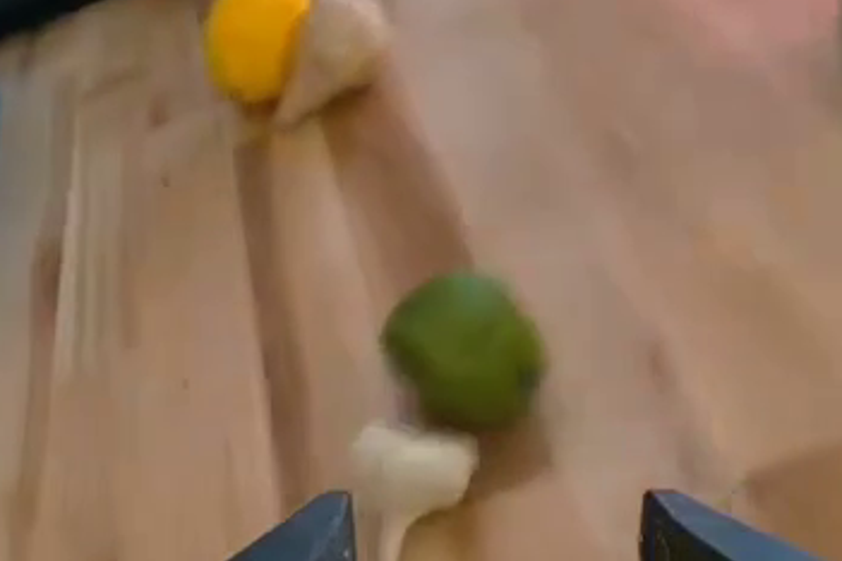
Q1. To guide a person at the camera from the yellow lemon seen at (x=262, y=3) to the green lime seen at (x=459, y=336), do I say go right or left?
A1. Right.

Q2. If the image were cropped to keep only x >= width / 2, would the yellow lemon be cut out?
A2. Yes.

